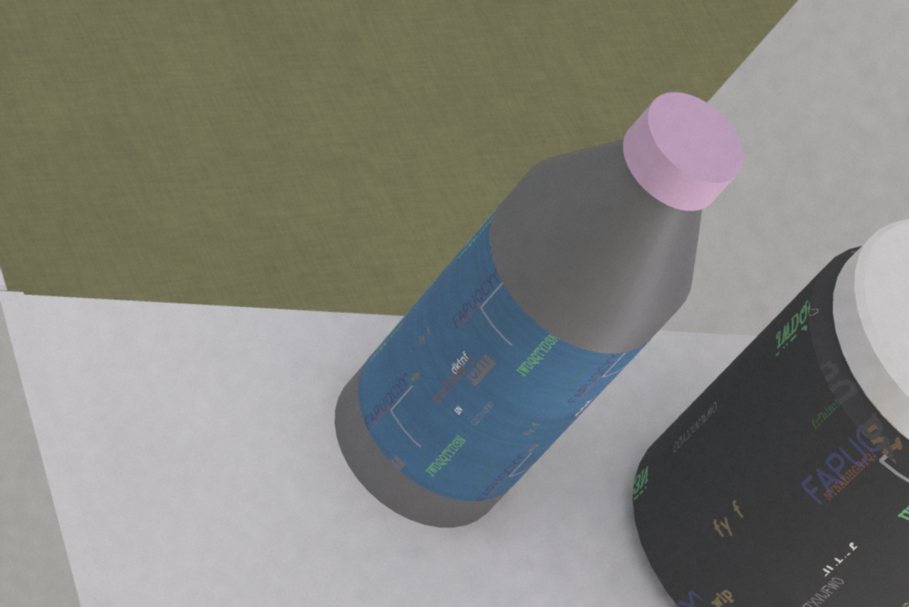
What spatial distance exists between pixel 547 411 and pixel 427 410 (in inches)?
1.38

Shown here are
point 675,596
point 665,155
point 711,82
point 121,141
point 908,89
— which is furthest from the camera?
point 711,82

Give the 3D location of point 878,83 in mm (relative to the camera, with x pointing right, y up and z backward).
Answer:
(161, 83, -1449)

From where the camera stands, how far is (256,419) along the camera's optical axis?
110.3 centimetres

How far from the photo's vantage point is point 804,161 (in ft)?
4.87

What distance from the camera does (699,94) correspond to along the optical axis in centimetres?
233.9

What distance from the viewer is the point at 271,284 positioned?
206.3cm

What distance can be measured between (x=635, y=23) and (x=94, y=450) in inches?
51.86

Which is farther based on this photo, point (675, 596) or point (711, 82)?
point (711, 82)

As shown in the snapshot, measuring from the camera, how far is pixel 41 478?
1054 mm

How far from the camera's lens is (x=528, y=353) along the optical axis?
1.05 meters

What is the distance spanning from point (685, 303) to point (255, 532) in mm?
492

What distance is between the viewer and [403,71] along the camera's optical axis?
2.21 meters

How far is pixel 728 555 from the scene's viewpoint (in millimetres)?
1117

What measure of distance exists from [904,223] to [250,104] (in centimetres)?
106.7

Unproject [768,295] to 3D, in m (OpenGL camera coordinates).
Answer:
(0.123, 0.003, -1.500)

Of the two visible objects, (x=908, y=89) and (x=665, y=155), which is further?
(x=908, y=89)
